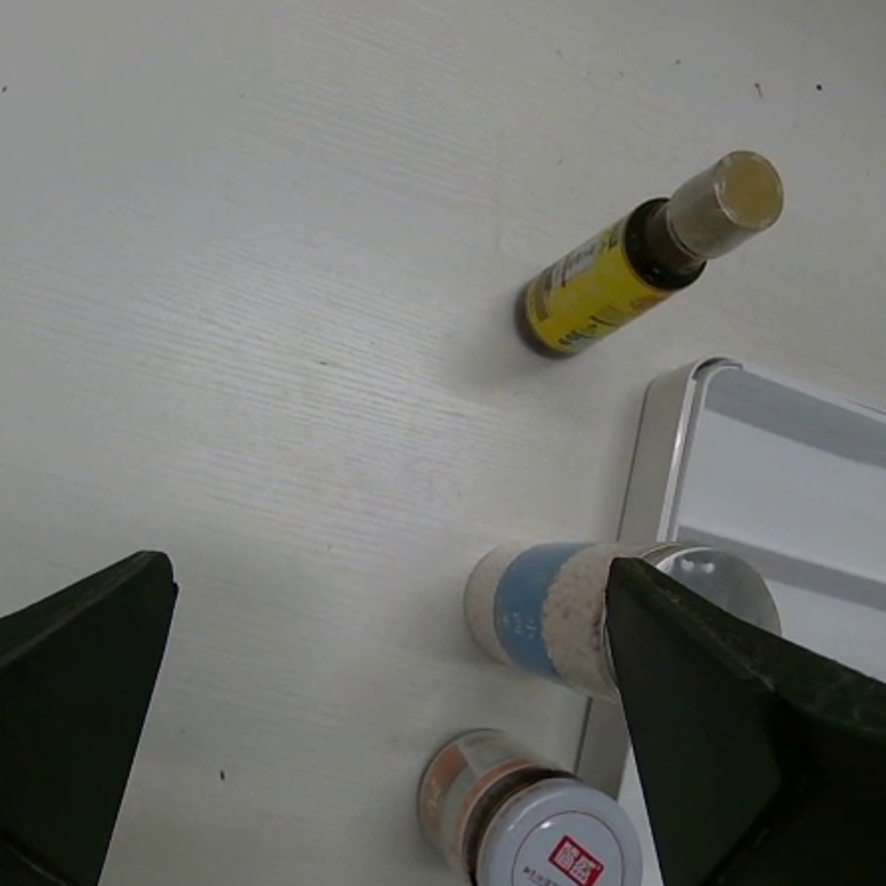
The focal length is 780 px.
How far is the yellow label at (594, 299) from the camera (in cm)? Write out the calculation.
Real span ≈ 3.7 cm
Edge pixels: (567, 256), (612, 329)
Apparent span = √((612 - 567)² + (329 - 256)²) = 86 px
Depth = focal length · real span / apparent span = 780 · 3.7 / 86 = 33.6 cm
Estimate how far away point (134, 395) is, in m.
0.343
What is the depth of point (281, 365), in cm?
36.1
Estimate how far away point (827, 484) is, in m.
0.429
